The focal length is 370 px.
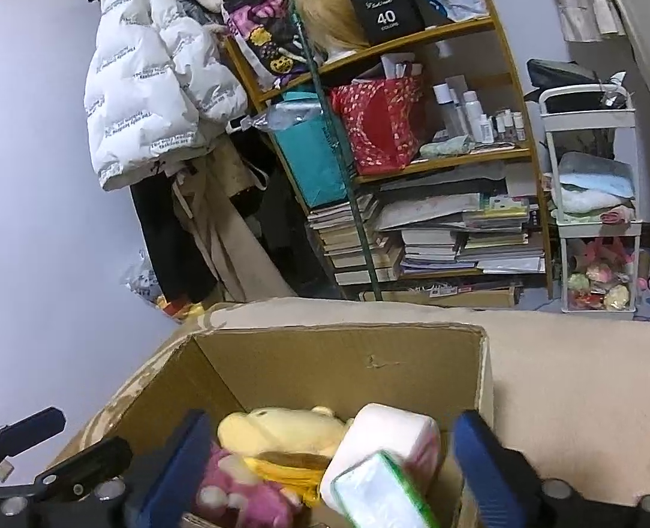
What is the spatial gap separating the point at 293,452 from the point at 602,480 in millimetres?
220

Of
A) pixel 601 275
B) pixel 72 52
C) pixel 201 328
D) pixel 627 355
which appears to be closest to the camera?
pixel 627 355

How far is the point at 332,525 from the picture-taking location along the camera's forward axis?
216 millimetres

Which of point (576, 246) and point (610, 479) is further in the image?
point (576, 246)

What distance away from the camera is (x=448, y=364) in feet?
0.699

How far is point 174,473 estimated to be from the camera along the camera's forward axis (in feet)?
0.247

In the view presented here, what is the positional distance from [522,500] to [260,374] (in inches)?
10.13

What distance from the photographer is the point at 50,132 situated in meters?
0.988

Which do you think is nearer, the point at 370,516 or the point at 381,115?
the point at 370,516

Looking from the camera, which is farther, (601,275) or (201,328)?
(601,275)

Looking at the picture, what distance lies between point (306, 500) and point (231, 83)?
3.291 feet

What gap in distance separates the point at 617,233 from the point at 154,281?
4.354 ft

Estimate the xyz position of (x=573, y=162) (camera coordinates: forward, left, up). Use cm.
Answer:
(68.8, -56.1, 25.4)

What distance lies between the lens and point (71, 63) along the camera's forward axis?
101.4 centimetres

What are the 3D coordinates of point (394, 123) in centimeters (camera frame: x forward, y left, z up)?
(87.5, -17.1, 35.7)

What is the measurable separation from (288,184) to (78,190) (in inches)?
29.59

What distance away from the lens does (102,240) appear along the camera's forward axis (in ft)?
3.746

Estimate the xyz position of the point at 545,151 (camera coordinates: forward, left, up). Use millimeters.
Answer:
(780, -544, 300)

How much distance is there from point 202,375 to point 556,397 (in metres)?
0.304

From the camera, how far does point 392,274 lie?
1099mm

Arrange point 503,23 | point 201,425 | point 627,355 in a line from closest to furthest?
1. point 201,425
2. point 627,355
3. point 503,23

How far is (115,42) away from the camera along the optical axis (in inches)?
29.52

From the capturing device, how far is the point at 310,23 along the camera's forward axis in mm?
836
